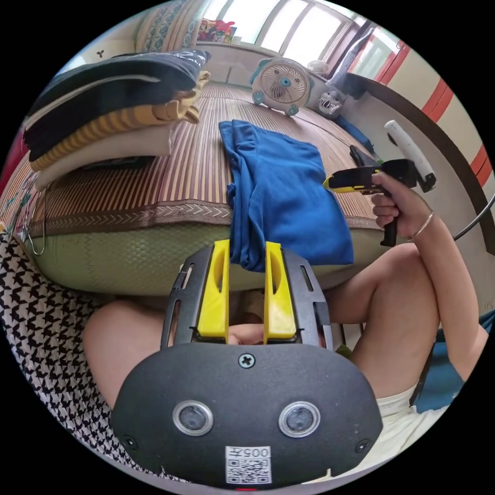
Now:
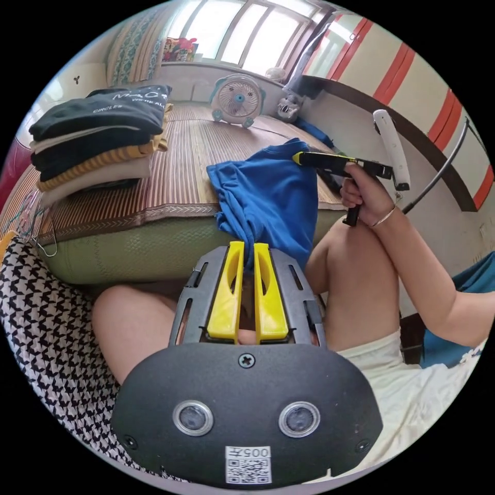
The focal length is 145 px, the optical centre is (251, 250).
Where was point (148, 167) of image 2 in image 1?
[167, 142]
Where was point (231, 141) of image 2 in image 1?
[275, 127]
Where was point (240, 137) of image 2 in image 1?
[283, 123]
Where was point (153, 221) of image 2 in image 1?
[167, 224]
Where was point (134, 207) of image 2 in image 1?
[142, 198]
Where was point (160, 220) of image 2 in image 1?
[177, 223]
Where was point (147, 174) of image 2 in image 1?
[165, 151]
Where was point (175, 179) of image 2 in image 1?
[205, 163]
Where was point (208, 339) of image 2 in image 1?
on the gripper
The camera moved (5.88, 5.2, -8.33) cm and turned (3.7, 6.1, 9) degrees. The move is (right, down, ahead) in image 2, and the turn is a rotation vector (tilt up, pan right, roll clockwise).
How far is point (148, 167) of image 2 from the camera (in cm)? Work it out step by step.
Same point in image 1: (167, 142)
Lens distortion: too large to triangulate
Estimated depth ≈ 22.6 cm
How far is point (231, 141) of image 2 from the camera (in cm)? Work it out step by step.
Same point in image 1: (275, 127)
Lens distortion: too large to triangulate
Estimated depth ≈ 50.3 cm
